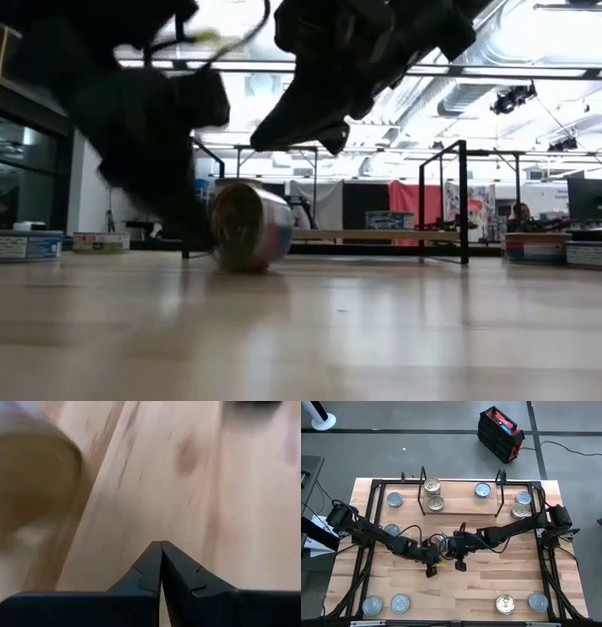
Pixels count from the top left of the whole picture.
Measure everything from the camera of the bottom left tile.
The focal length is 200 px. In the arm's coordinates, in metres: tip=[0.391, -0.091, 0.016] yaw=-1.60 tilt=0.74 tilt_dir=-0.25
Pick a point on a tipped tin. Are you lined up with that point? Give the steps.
Tipped tin: pixel (4, 482)
Going straight down, the gripper lands at: (151, 558)
Gap right in the image ≈ -0.092 m
Gap up in the image ≈ 0.040 m
Image right, in the arm's axes = (cos(yaw), sin(yaw)) = (cos(-1.60), sin(-1.60)) = (-0.029, -1.000)
Image up, in the arm's axes = (-sin(yaw), cos(yaw)) = (1.000, -0.029)
Move = gap right * image right + gap up * image up = -0.092 * (-0.029, -1.000) + 0.040 * (1.000, -0.029) = (0.043, 0.091) m
Target = tip + move = (0.391, -0.091) + (0.043, 0.091) = (0.434, 0.000) m
Distance to move = sqrt(0.043^2 + 0.091^2) = 0.101 m
Lined up (within 0.02 m)? 0.101 >= 0.02, so no
